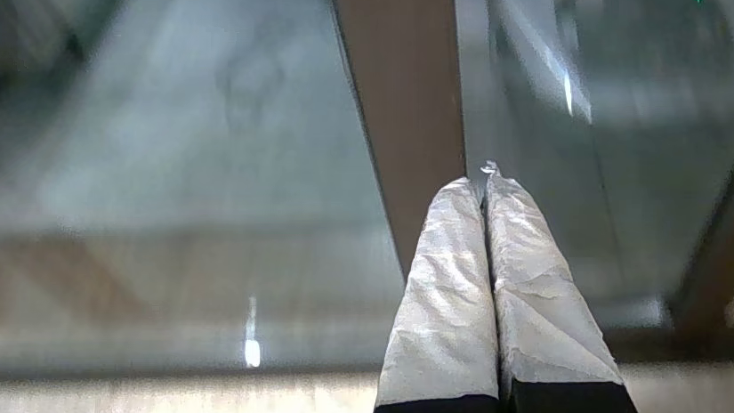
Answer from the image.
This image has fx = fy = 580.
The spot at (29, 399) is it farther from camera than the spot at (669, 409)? yes
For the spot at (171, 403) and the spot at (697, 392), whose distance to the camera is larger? the spot at (171, 403)
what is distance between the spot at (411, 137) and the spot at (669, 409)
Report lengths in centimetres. 64 centimeters
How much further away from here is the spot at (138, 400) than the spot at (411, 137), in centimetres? 52 centimeters
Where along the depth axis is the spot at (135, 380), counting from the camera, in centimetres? 109 centimeters
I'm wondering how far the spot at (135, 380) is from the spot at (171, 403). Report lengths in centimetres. 9 centimeters
